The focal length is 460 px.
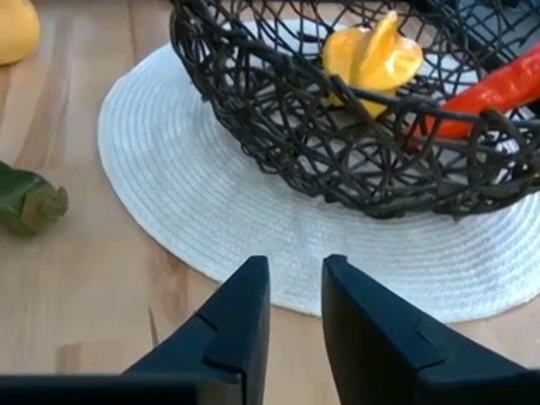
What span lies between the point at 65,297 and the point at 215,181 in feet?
0.382

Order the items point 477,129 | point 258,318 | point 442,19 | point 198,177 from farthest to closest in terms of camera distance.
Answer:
point 442,19, point 198,177, point 477,129, point 258,318

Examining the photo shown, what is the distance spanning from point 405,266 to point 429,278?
0.015m

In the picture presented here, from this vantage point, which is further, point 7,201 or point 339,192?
point 339,192

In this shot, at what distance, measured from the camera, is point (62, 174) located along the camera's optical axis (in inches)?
11.60

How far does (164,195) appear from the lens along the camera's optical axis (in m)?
0.288

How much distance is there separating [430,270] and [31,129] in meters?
0.286

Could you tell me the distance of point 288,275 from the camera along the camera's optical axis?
25.6 centimetres

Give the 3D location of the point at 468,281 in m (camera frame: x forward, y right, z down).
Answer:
(0.270, 0.116, 0.046)

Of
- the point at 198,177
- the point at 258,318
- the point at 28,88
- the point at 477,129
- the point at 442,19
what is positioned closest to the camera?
the point at 258,318

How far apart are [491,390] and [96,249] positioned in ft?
0.798

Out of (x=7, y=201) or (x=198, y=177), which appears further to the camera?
(x=198, y=177)

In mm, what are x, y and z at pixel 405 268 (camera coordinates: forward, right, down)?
(270, 79, 39)

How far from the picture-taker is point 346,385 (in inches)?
3.43

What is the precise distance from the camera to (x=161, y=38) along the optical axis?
44.4 centimetres

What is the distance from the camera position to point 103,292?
0.236 meters

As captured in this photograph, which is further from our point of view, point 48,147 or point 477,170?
point 48,147

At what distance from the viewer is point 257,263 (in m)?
0.102

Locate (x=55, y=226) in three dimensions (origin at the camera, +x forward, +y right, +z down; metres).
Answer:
(0.263, -0.124, 0.014)

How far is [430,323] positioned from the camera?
0.239 ft

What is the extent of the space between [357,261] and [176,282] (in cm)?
10.4

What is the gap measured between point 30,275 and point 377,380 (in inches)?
8.62

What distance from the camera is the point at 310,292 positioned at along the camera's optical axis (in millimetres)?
250
